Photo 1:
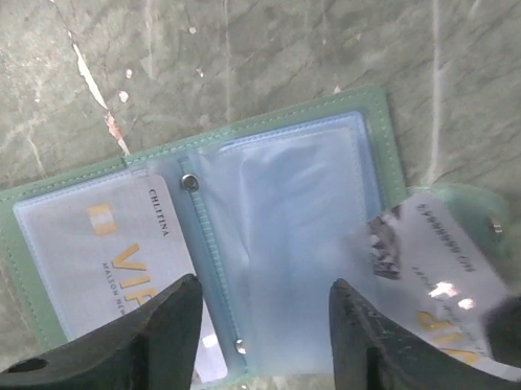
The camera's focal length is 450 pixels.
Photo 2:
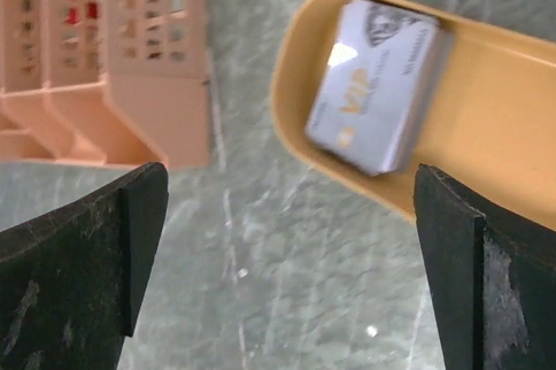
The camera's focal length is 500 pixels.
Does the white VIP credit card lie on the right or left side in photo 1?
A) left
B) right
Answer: A)
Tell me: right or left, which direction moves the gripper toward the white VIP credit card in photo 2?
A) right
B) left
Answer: A)
